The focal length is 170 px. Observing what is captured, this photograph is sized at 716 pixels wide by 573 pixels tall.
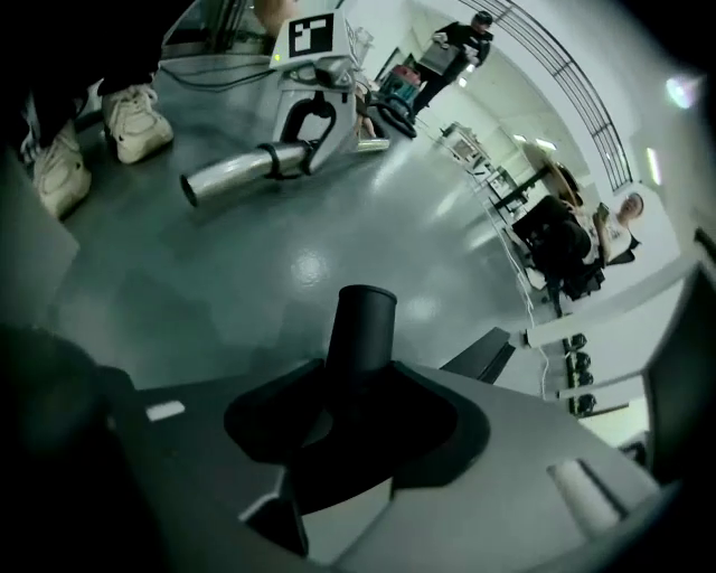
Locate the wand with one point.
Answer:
[229, 175]

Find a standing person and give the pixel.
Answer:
[463,39]

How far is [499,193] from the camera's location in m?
3.076

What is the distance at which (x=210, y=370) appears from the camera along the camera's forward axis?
0.374 ft
